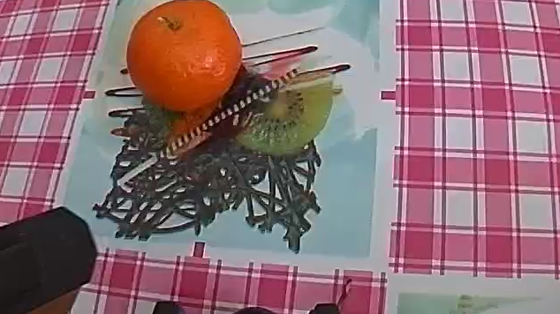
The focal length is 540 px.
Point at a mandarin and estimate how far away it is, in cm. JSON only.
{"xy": [184, 54], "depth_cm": 17.5}
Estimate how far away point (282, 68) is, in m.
0.199
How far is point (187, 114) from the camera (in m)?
0.202
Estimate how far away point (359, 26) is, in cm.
19.8
